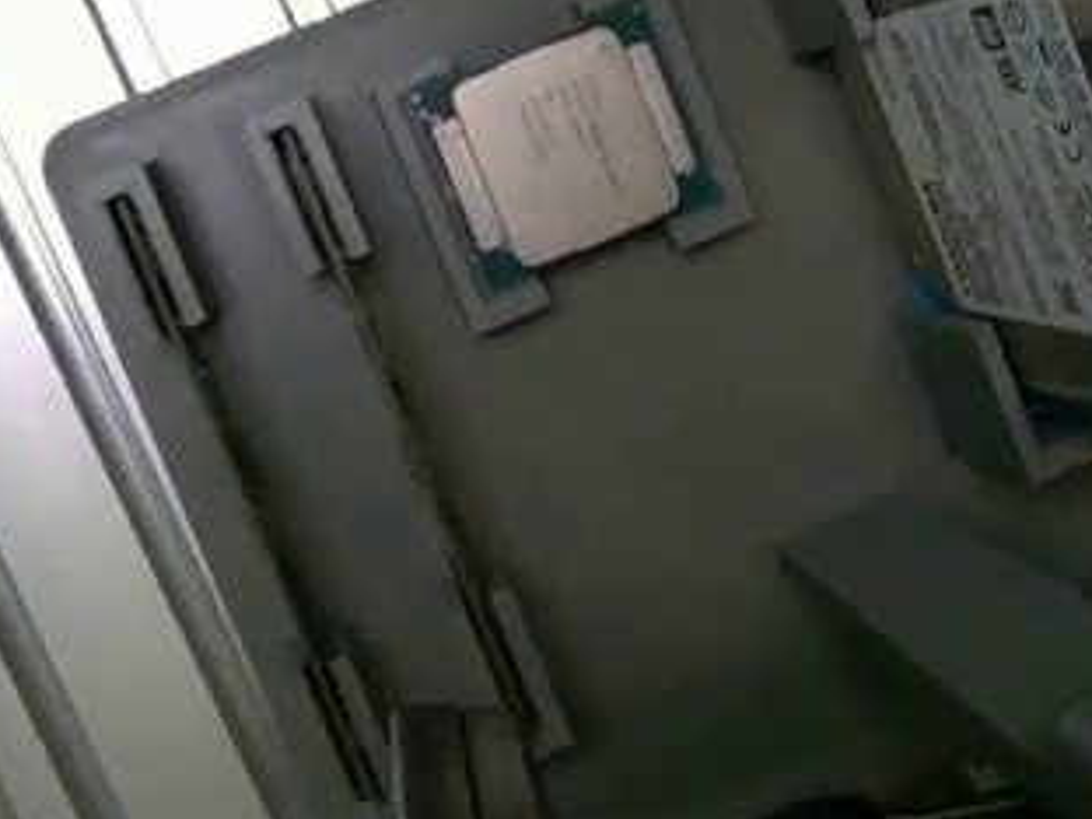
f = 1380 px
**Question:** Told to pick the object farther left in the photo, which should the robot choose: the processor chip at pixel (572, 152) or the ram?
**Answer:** the ram

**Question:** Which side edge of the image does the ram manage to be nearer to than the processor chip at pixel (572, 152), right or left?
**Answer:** left

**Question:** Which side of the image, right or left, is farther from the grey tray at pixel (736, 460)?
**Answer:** left

